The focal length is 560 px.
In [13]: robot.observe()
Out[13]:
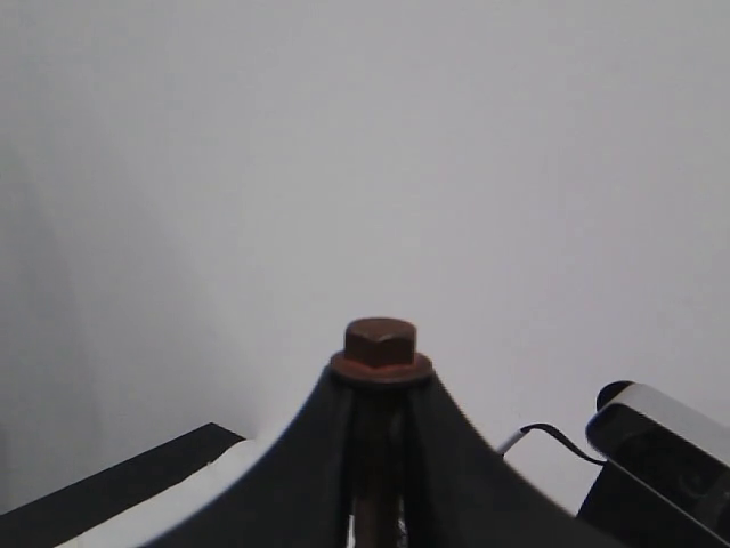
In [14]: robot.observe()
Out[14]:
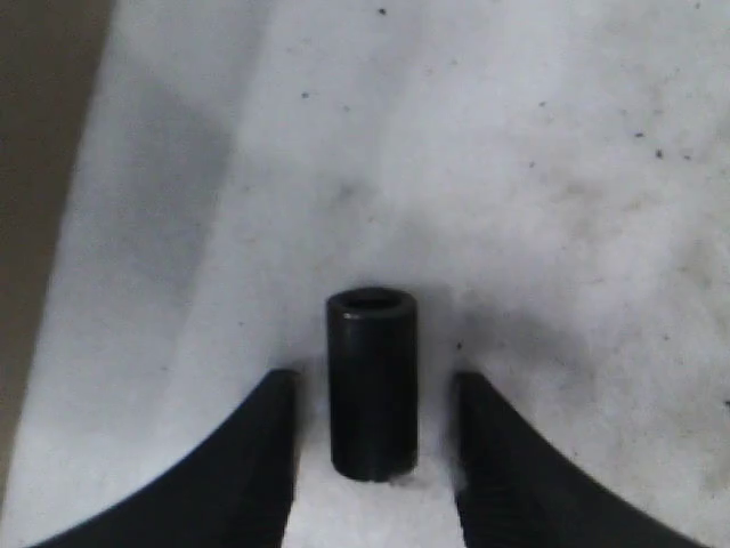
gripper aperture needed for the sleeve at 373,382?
1.8 cm
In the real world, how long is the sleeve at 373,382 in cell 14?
3.8 cm
